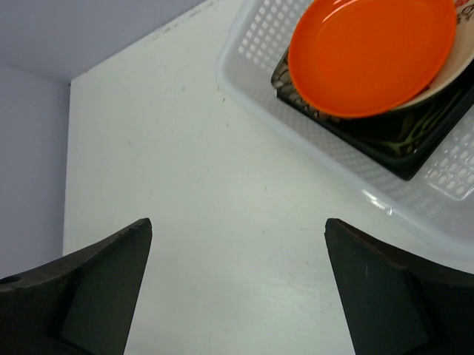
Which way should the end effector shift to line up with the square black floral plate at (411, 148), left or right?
Pretty sure it's right.
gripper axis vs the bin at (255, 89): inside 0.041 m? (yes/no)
No.
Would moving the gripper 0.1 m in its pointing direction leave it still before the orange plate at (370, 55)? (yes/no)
Yes.
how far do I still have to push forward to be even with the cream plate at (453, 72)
Something like 0.143 m.
